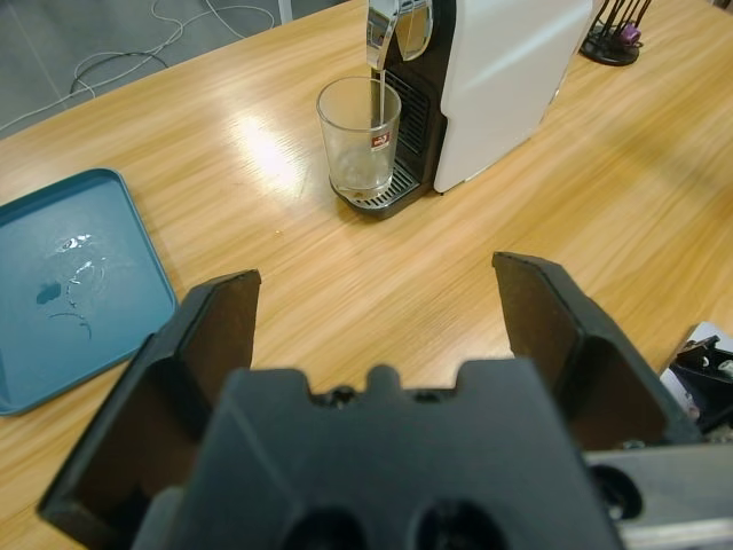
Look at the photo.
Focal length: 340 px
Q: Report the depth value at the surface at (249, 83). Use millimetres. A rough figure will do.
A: Depth: 469 mm.
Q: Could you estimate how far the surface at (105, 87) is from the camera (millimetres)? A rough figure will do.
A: Maybe 1608 mm.
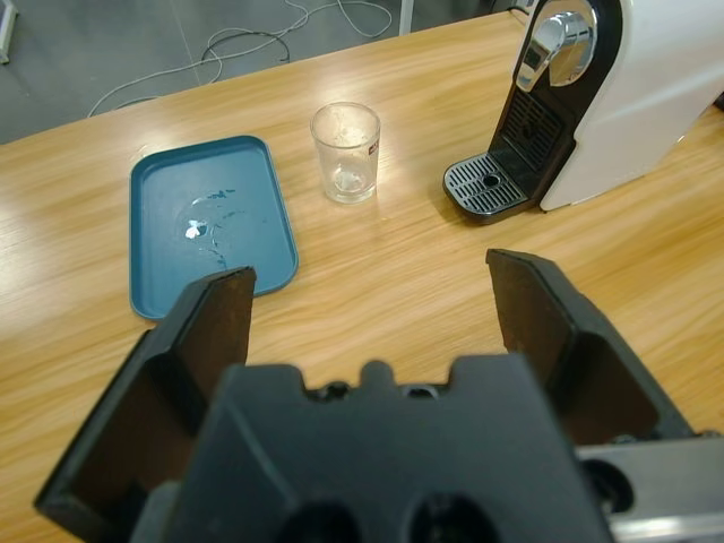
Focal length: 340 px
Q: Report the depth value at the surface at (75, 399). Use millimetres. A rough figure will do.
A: Depth: 302 mm.
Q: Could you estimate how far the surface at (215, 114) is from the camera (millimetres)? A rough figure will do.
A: Maybe 474 mm.
